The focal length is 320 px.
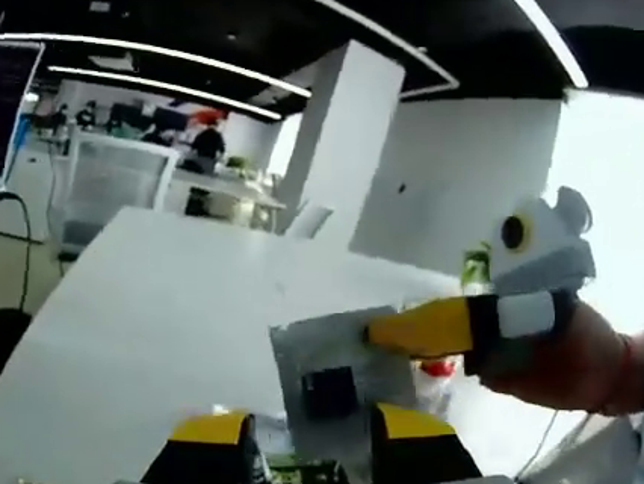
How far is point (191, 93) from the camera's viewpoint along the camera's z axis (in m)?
4.809

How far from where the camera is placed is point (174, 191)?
7.335ft

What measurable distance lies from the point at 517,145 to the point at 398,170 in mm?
1648

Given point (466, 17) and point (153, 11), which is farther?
point (153, 11)

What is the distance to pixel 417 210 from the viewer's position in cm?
356.5

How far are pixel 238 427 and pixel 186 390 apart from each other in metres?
0.267

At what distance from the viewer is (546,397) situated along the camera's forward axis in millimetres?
154

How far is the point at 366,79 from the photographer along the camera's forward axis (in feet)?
9.972

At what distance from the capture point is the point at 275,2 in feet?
8.720

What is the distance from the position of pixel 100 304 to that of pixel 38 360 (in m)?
0.163

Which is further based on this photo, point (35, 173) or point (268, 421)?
point (35, 173)

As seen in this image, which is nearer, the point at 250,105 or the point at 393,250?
the point at 393,250

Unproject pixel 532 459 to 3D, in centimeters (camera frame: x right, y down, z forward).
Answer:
(32.4, 31.1, 31.7)

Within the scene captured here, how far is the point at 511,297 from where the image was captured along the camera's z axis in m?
0.134

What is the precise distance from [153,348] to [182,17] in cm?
431.5

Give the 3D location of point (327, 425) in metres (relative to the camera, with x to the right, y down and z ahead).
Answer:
(0.003, 0.083, 0.129)

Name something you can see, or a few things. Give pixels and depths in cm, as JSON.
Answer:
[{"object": "white tabletop", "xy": [159, 325], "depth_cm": 39.7}, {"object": "grey pouch", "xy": [340, 363], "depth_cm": 13.6}]

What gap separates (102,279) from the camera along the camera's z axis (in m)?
0.455
